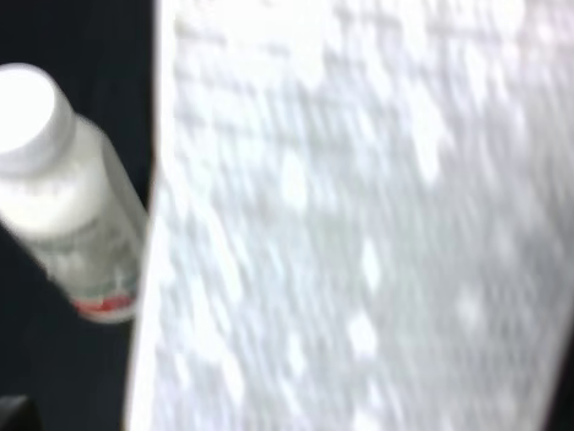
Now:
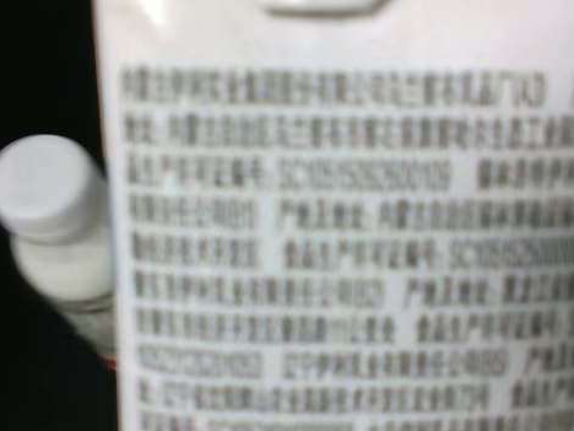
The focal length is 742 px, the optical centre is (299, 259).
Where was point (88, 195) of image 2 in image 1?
[59, 126]
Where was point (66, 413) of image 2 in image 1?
[36, 355]
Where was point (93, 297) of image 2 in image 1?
[64, 233]
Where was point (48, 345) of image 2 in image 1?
[20, 289]
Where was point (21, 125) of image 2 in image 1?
hidden
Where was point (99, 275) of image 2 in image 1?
[71, 210]
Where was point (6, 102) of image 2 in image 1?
out of view
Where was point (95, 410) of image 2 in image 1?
[65, 353]
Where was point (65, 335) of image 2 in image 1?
[37, 280]
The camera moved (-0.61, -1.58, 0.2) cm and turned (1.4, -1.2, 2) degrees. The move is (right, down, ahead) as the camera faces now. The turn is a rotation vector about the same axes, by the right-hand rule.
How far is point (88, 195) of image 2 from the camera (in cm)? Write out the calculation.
In image 1: (59, 126)
Lens distortion: small
Without the rotation = (59, 126) rotated by (-1.4, 1.2, -2) degrees = (73, 154)
Shift in y = 154 - 195 = -41 px
Pixels from centre = 154 - 259 = -105 px
Depth = (focal length × move down - pixels from centre × move ahead) / shift = (742 × (-1.58) - (-105) × 0.2) / (-41) = (-1172.36 - (-21)) / (-41) = -1151.36 / (-41) = 28.1 cm
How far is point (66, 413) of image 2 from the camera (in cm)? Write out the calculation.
In image 1: (36, 355)
Lens distortion: small
Without the rotation = (36, 355) rotated by (-1.4, 1.2, -2) degrees = (56, 382)
Shift in y = 382 - 413 = -31 px
Pixels from centre = 382 - 259 = 123 px
Depth = (focal length × move down - pixels from centre × move ahead) / shift = (742 × (-1.58) - 123 × 0.2) / (-31) = (-1172.36 - 24.6) / (-31) = -1196.96 / (-31) = 38.6 cm
